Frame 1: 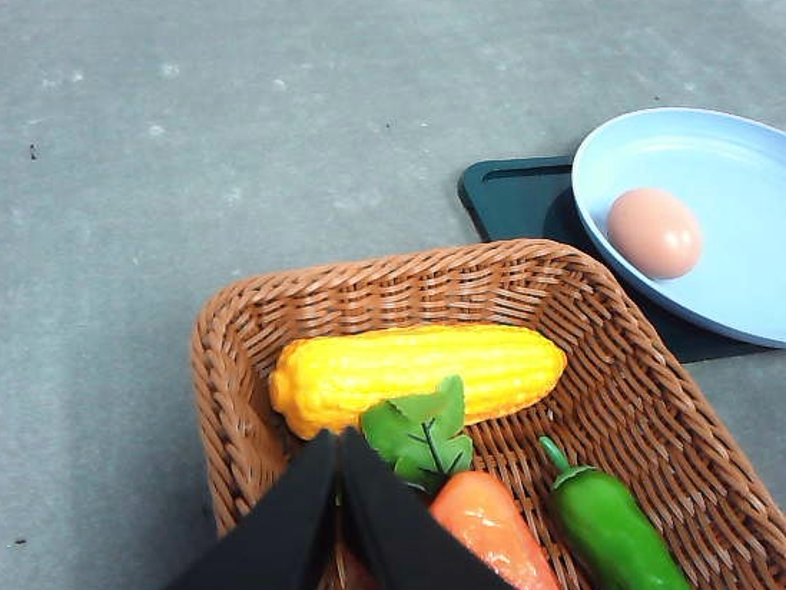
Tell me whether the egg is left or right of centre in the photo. right
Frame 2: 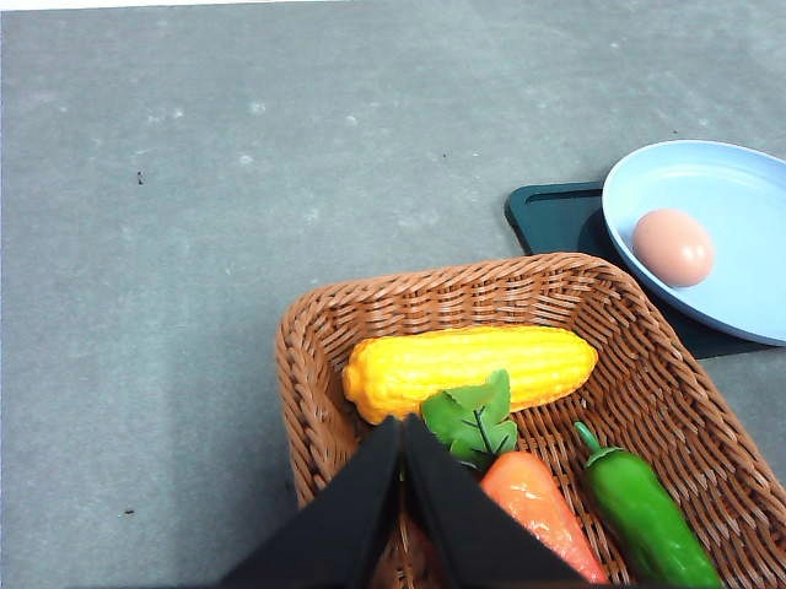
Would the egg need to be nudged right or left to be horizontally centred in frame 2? left
